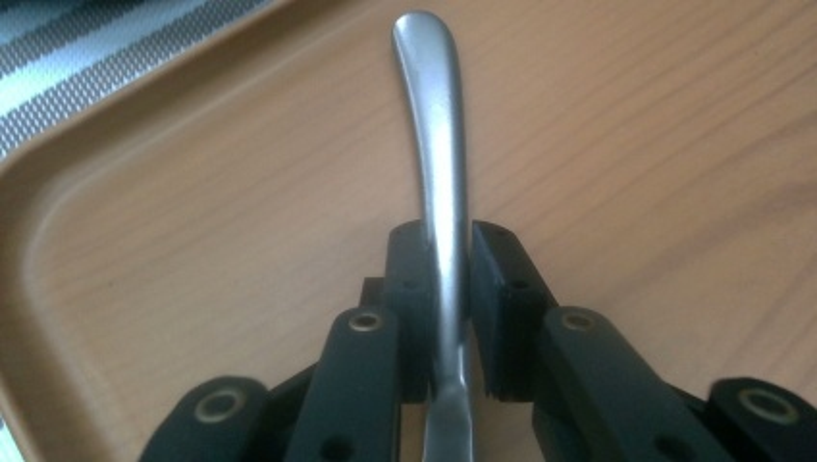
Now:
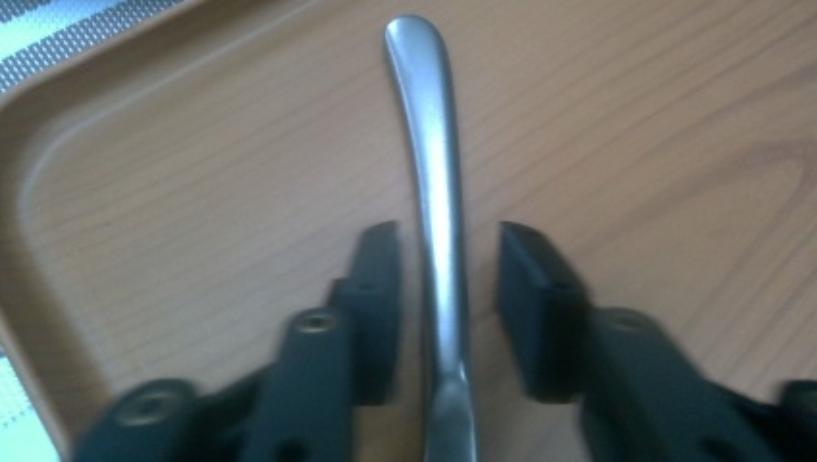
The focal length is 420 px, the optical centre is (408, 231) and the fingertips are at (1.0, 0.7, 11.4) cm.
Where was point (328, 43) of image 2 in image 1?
[339, 81]
